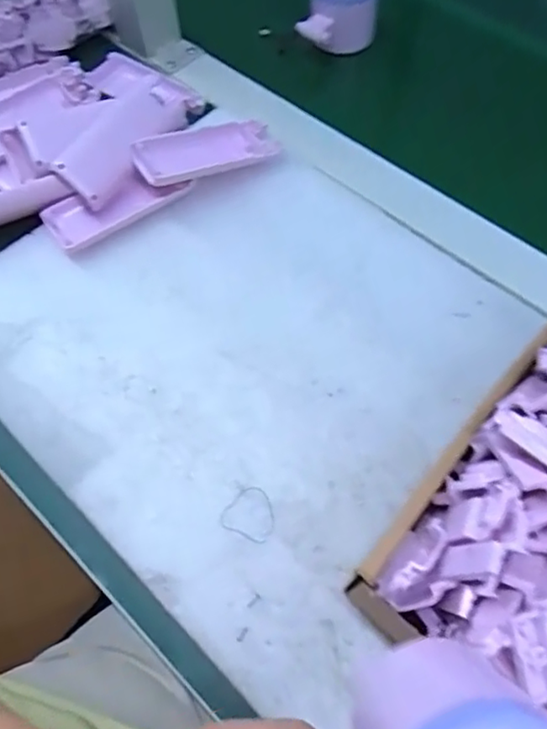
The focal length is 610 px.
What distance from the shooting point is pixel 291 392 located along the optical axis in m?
0.361

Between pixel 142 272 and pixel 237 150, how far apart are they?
118 millimetres

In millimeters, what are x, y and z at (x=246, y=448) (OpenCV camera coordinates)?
(-15, 47, 345)

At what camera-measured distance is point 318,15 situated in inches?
19.22

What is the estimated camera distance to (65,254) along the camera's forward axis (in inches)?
16.01

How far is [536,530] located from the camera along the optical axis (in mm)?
249

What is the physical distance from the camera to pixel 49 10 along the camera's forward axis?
0.493 m

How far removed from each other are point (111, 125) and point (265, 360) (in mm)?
199

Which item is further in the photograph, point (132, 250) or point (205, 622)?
point (132, 250)

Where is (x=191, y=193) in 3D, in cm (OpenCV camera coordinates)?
(-5.8, -12.0, 42.2)

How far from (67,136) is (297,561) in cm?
31.4

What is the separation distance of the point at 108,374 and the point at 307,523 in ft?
0.484

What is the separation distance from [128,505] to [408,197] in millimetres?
280

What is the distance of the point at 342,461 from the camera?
0.340m

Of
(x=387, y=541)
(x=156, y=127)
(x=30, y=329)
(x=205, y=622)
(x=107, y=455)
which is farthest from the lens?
(x=156, y=127)

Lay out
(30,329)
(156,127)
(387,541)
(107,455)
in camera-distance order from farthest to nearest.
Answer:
(156,127) → (30,329) → (107,455) → (387,541)

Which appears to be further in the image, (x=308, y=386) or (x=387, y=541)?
(x=308, y=386)

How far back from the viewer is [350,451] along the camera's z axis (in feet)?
1.124

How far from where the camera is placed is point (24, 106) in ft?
1.412

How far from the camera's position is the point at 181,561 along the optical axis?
0.316 meters

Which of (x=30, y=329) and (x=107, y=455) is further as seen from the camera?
(x=30, y=329)

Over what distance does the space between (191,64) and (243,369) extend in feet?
0.978

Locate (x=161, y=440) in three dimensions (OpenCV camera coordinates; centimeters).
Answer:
(-6.4, 4.3, 34.7)
